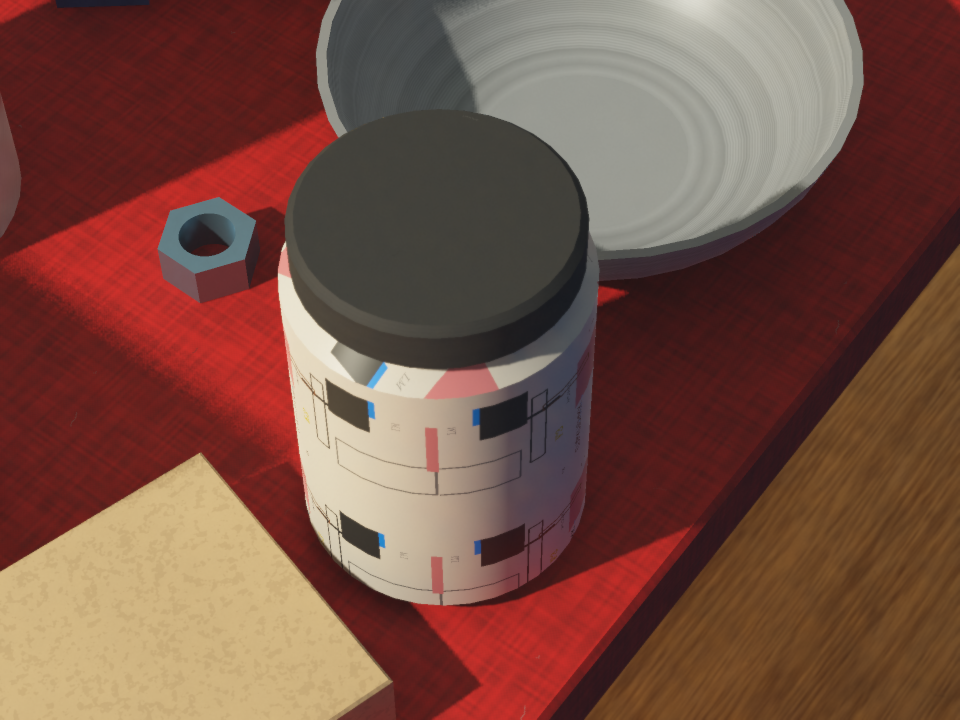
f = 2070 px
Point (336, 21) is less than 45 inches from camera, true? yes
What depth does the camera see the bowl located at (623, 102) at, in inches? 25.2 inches
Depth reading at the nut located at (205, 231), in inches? 23.9 inches
